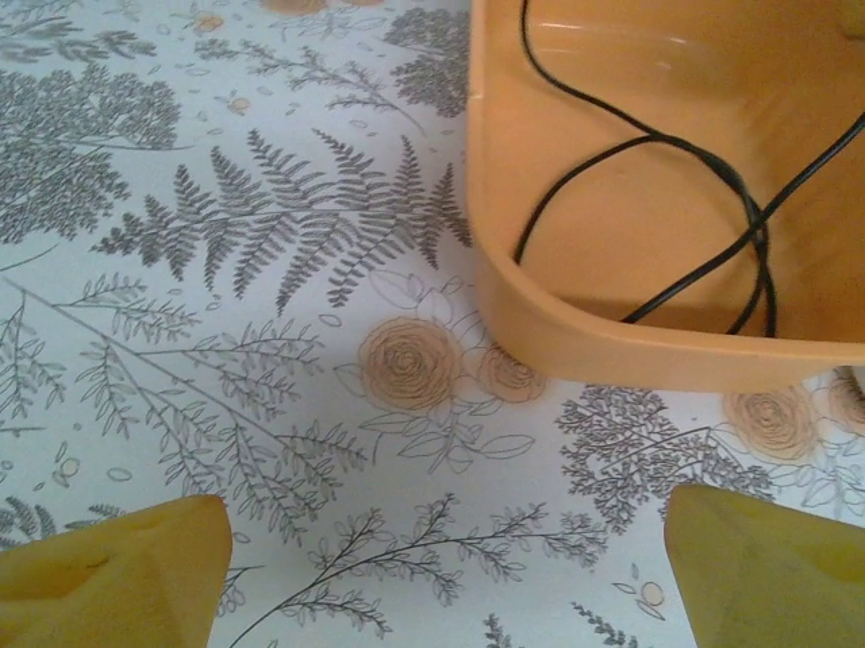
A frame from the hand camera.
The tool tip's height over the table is 9.1 cm.
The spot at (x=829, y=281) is 2.5 cm above the table.
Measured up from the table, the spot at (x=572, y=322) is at 6.6 cm.
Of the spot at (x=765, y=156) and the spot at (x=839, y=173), the spot at (x=765, y=156) is lower.
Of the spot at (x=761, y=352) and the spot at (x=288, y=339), the spot at (x=761, y=352) is higher.
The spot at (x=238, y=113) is 0.0 cm above the table.
